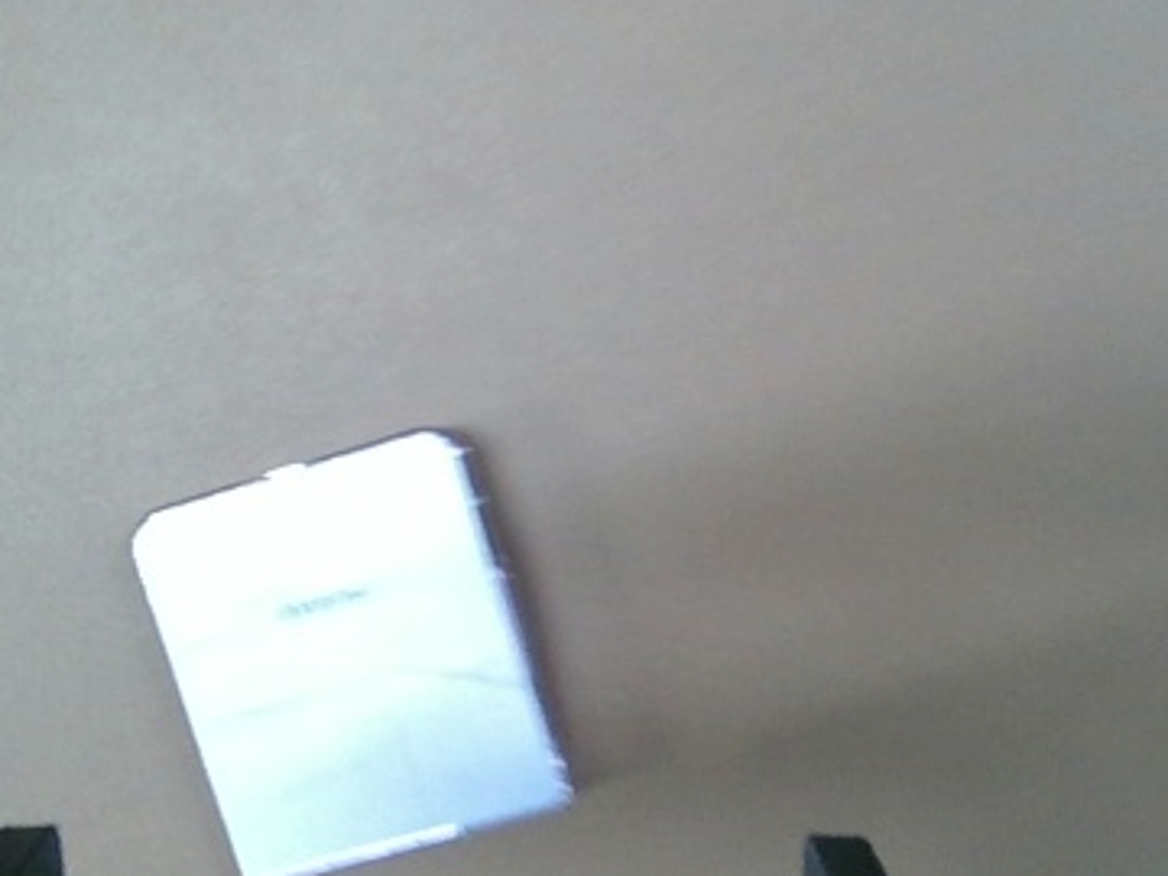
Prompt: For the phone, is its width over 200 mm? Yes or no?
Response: no

